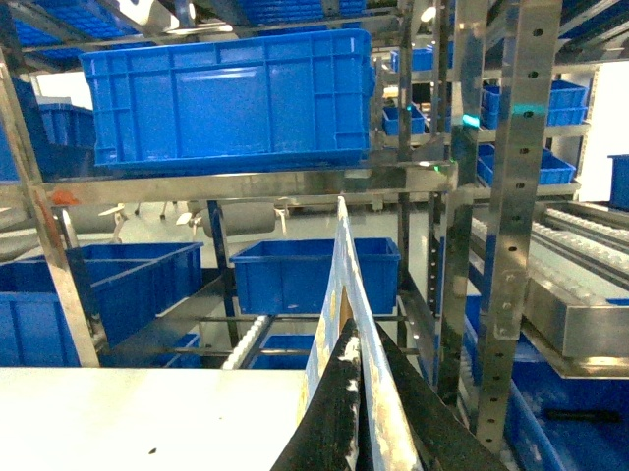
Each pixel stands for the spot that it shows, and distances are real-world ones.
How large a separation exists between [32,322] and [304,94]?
712 millimetres

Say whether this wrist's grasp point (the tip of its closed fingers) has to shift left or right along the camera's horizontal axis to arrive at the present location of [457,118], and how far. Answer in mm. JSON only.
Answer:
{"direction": "right", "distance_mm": 167}

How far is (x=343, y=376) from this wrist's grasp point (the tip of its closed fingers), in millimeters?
27

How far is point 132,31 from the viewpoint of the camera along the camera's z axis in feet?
3.357

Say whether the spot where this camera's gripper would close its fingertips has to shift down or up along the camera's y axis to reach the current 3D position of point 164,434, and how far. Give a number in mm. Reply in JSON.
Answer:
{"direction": "down", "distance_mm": 256}

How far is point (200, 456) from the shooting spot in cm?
52.6

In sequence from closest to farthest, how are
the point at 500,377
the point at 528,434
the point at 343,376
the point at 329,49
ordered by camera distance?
the point at 343,376
the point at 329,49
the point at 500,377
the point at 528,434

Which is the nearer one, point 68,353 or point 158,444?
point 158,444

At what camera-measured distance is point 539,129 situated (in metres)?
0.538

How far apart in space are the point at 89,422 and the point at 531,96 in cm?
79.6

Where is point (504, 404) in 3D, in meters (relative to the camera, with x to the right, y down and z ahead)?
(0.326, 0.295, 0.711)

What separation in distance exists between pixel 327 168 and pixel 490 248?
11.34 inches

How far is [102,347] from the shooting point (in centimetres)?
73.1

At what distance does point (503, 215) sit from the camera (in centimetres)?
58.5

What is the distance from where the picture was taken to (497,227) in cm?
59.5

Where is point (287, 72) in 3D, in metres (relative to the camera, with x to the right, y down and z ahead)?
(-0.050, -0.234, 0.539)

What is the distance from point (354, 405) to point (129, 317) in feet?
3.404

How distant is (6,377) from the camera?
2.323 feet

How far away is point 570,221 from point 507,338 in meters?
0.672

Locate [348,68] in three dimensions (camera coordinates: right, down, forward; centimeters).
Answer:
(3.3, -23.7, 53.5)

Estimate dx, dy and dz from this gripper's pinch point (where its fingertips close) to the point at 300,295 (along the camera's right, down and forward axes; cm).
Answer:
(-7.5, 12.5, 99.9)

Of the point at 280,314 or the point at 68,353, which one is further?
the point at 280,314

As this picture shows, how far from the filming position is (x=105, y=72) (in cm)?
56.1

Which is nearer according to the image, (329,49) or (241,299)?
(329,49)

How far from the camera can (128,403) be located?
0.634m

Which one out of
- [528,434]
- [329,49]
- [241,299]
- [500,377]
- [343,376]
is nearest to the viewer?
[343,376]

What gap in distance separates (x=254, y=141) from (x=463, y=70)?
291mm
